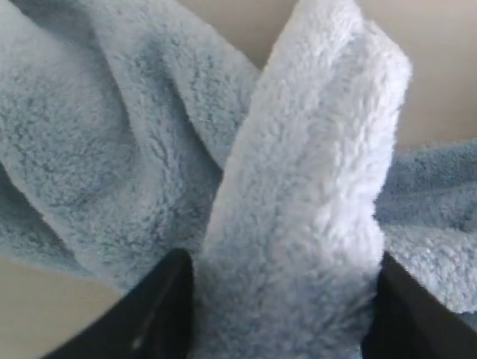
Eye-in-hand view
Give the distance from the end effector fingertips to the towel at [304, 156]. Estimated at 36mm.
